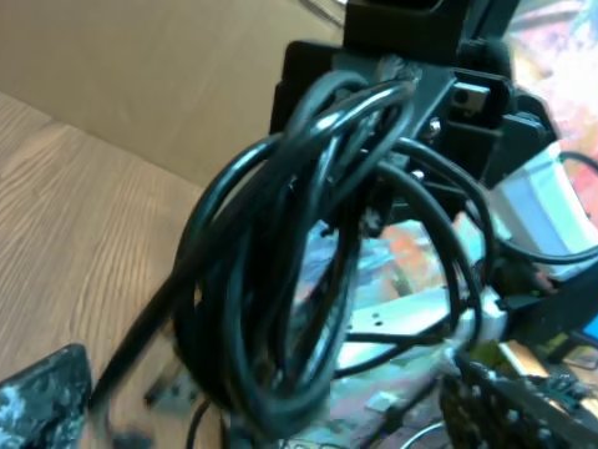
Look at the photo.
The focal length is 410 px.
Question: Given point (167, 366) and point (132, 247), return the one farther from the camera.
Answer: point (132, 247)

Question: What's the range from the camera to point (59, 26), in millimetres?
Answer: 688

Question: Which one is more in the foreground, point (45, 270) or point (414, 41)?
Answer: point (414, 41)

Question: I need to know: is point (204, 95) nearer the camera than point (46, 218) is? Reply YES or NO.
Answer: NO

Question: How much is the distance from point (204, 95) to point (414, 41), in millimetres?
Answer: 697

